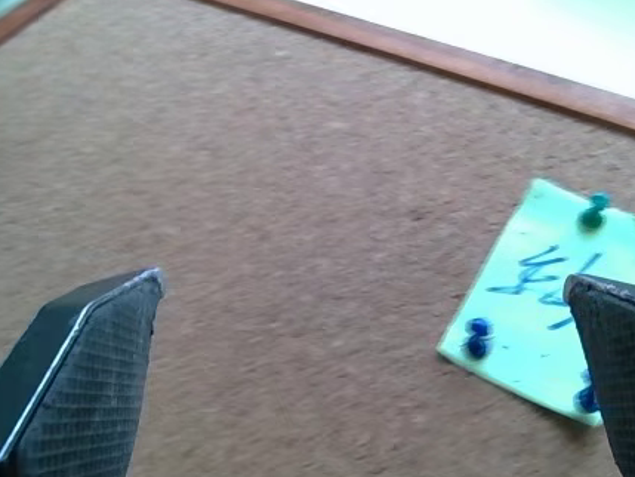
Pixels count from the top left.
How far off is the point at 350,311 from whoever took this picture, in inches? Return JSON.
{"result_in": 7.7}
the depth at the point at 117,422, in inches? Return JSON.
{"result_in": 3.1}
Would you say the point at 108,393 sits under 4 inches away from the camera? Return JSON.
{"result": true}
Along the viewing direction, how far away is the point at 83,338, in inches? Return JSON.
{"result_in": 2.8}
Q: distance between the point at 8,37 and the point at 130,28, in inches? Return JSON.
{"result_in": 2.6}
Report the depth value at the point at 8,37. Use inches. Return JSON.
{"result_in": 12.2}
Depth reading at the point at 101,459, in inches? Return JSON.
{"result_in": 2.9}
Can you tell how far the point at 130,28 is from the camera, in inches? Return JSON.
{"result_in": 12.4}
